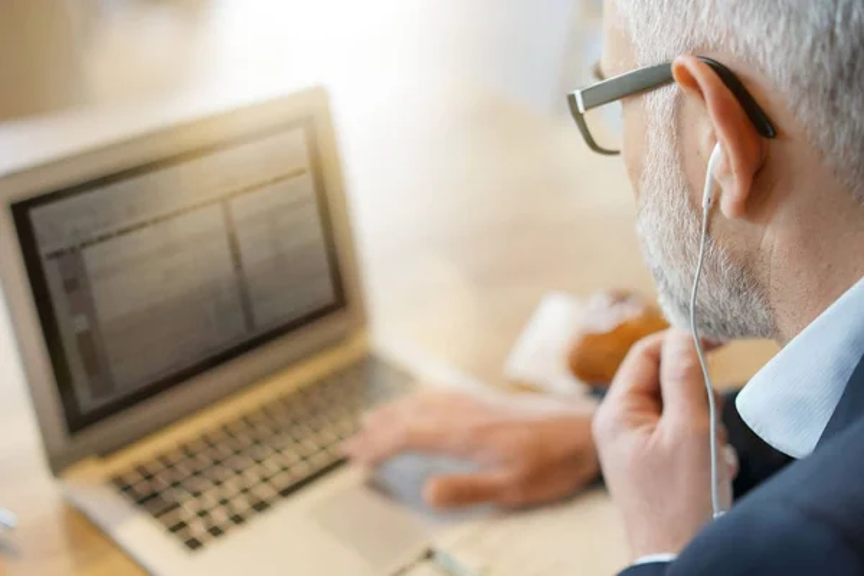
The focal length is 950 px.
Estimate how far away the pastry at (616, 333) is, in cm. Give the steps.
Edges: (570, 372), (644, 298)
Actual size ≈ 11.2 cm
Size in pixels = sqrt((644 - 570)^2 + (372 - 298)^2) = 105 px
Depth = focal length * actual size / size in pixels = 950 * 11.2 / 105 = 101.3 cm
